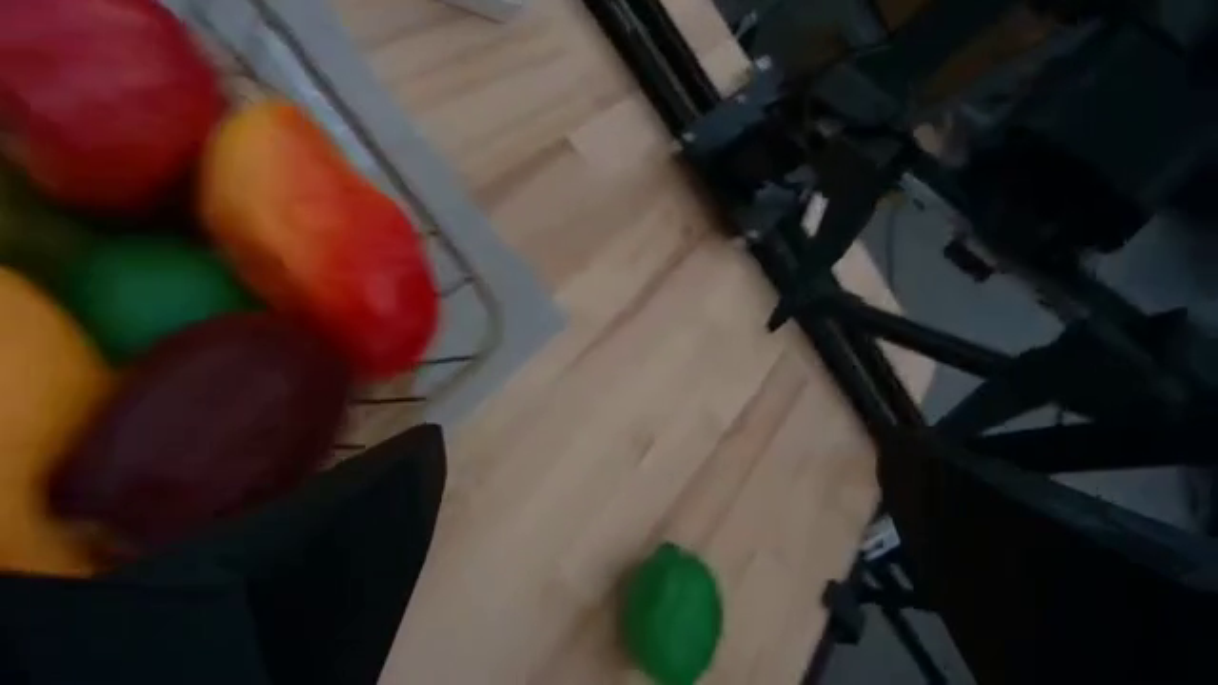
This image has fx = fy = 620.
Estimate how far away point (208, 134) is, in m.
0.232
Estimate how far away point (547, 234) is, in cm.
47.0
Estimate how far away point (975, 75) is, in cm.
196.6
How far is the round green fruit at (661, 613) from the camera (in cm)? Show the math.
True size ~ 6.6 cm
Edge pixels: (623, 613), (722, 613)
Size in the image = 722 - 623 = 99 px
Depth = focal length * true size / size in the image = 620 * 6.6 / 99 = 41.3 cm
